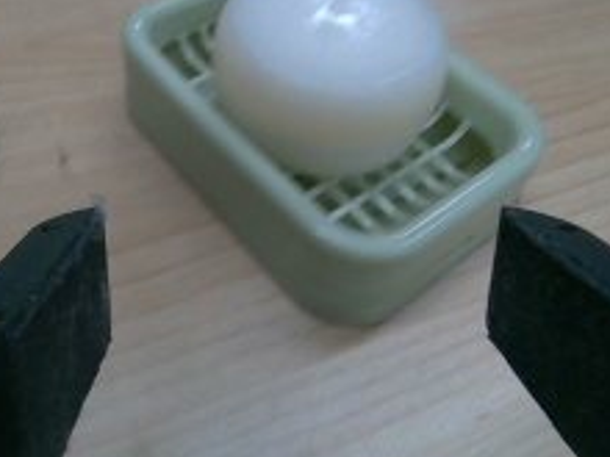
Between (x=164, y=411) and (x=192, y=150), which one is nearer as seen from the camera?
(x=164, y=411)

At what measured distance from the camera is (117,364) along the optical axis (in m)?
0.150

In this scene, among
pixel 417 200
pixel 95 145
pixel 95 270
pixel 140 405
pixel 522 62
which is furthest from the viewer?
pixel 522 62

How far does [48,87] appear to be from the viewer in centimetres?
20.5

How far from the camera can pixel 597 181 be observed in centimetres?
21.5

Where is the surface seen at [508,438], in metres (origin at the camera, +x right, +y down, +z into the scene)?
(0.050, 0.052, 0.156)

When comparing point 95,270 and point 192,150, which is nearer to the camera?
point 95,270

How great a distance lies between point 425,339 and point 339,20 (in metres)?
0.088

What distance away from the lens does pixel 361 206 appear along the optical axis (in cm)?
16.7

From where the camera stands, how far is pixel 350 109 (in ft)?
0.502

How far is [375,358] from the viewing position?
0.534 feet

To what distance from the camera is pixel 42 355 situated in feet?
0.232

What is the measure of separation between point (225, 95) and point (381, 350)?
80 mm

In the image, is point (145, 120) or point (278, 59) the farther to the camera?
point (145, 120)

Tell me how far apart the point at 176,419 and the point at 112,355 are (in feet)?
0.078

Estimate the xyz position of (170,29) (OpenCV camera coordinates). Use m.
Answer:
(-0.045, -0.066, 0.194)

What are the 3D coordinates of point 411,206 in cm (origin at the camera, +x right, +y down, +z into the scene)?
(2.9, -0.6, 17.0)

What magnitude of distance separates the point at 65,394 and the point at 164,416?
0.231ft

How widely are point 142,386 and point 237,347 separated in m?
0.026

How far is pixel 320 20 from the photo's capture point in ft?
0.512

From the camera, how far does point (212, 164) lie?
6.71 inches

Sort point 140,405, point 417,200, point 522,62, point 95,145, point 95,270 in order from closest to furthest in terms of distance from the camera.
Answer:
point 95,270 → point 140,405 → point 417,200 → point 95,145 → point 522,62
